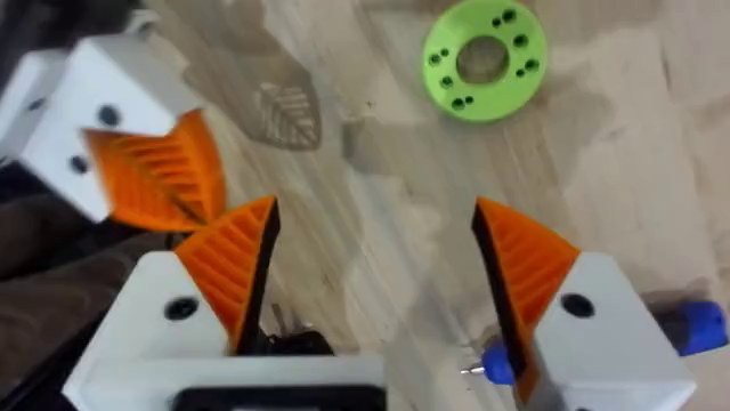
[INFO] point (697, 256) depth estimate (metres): 0.350
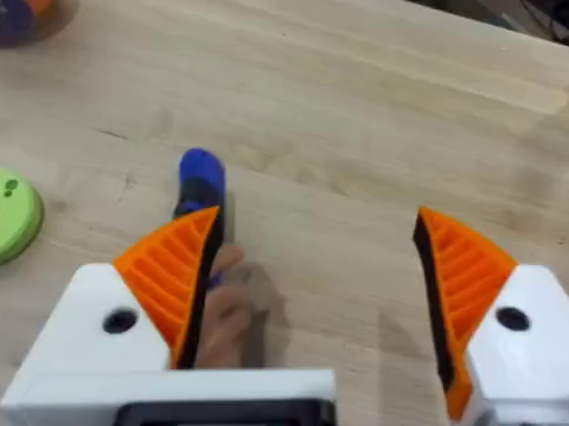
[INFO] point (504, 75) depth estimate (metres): 0.426
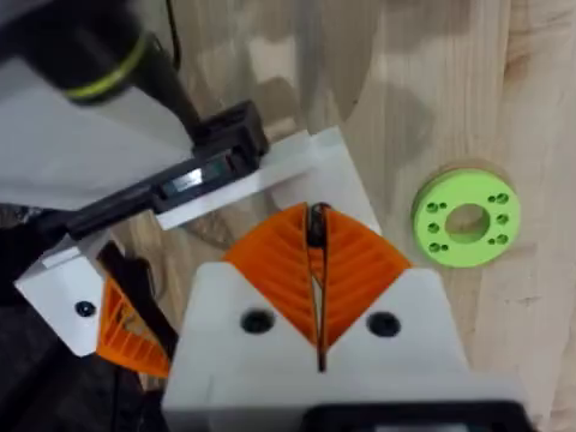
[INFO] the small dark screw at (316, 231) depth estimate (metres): 0.167
